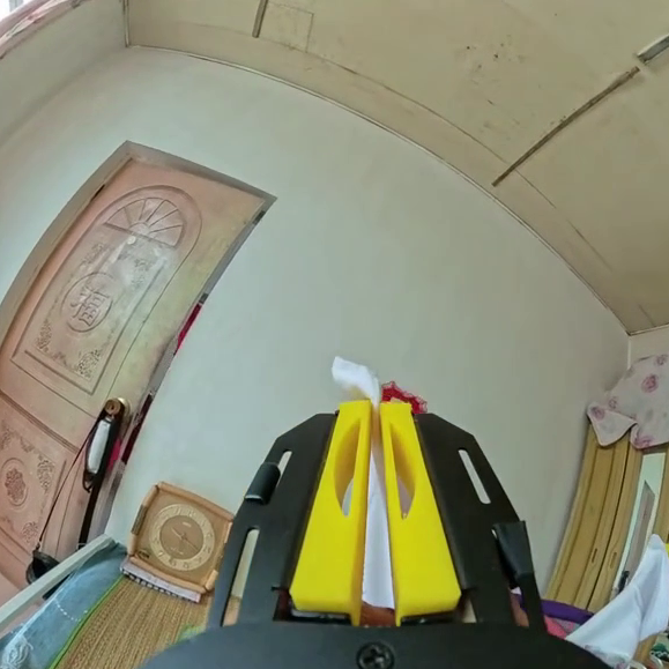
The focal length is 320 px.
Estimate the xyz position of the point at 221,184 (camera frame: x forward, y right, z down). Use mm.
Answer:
(2231, -825, -1113)

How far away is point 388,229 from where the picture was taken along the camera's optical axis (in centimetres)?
232.5

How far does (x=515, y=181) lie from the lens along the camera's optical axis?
8.428 feet

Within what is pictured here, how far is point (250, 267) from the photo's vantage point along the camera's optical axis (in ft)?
6.561

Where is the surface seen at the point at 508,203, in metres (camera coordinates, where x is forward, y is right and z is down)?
(2.780, 1.608, -1.346)

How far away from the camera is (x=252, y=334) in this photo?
1.848 metres

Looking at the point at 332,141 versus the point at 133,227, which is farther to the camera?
the point at 332,141

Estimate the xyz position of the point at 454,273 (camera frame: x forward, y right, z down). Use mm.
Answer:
(2336, 880, -488)

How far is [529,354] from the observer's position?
7.502 ft

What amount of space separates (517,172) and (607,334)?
1.985 meters

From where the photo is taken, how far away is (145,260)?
1938 mm

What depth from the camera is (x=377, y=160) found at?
258.0 cm

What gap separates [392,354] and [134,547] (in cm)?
183.6

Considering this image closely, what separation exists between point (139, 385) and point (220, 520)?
2.893 feet

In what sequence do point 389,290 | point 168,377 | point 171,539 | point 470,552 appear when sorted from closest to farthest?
point 470,552 < point 171,539 < point 168,377 < point 389,290

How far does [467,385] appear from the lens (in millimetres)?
2027

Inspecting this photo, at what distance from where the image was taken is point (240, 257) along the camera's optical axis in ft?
6.611

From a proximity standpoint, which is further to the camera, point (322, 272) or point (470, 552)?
point (322, 272)

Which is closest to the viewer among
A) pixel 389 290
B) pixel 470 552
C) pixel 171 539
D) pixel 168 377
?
pixel 470 552

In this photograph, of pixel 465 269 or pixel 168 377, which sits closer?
pixel 168 377

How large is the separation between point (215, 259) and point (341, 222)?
0.873 metres

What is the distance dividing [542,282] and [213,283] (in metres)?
2.731

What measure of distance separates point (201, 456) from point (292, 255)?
130.8 cm
